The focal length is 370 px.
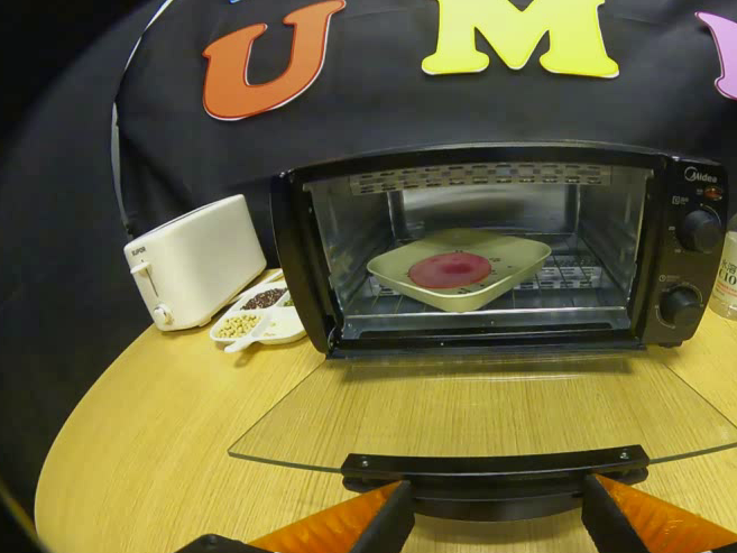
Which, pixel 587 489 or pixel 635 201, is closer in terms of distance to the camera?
pixel 587 489

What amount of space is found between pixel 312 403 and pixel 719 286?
43.8 cm

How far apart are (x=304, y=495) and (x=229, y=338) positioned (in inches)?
9.94

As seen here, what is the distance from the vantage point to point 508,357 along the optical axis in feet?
0.929

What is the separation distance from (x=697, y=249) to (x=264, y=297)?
50.4 centimetres

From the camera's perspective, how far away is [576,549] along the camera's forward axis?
0.112 m

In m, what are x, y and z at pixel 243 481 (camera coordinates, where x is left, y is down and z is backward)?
(0.111, 0.161, -0.220)

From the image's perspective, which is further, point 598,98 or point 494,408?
point 598,98

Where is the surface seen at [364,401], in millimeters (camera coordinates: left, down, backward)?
(8, 112, -277)

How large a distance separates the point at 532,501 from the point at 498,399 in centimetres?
13.4

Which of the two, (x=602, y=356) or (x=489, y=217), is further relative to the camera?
(x=489, y=217)

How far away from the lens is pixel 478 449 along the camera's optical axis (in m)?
0.199

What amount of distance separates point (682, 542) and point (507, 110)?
0.609 m

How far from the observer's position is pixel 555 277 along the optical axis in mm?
312

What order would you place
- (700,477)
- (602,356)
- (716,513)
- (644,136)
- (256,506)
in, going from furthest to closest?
1. (644,136)
2. (602,356)
3. (256,506)
4. (700,477)
5. (716,513)

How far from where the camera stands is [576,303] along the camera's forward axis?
27.0cm

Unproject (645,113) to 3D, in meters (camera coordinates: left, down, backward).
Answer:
(-0.412, -0.346, -0.413)

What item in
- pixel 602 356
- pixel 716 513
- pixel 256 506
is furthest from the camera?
pixel 602 356

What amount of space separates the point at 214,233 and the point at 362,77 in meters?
0.359

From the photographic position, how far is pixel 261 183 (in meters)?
0.630

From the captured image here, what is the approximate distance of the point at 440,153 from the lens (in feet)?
0.712

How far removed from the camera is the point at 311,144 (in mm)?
587

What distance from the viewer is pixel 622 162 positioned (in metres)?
0.179
